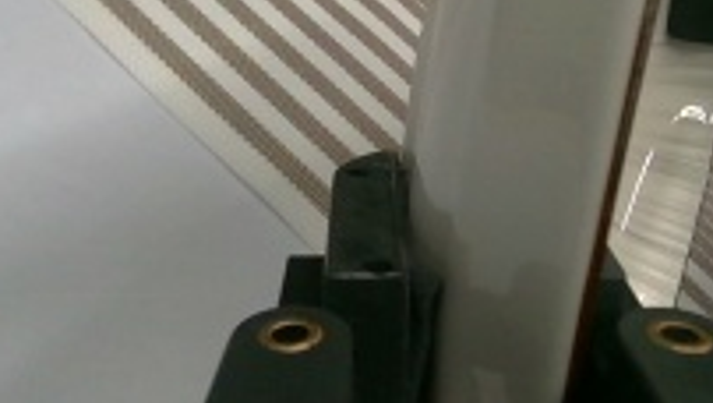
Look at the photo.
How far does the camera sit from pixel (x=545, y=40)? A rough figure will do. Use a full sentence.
The estimated depth of pixel (x=545, y=40) from the camera is 68 mm.
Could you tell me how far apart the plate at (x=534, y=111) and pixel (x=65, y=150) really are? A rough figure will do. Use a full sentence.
The direct distance between the plate at (x=534, y=111) and pixel (x=65, y=150) works out to 207 mm.
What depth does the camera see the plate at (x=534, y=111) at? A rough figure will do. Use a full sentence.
The plate at (x=534, y=111) lies at roughly 69 mm from the camera.
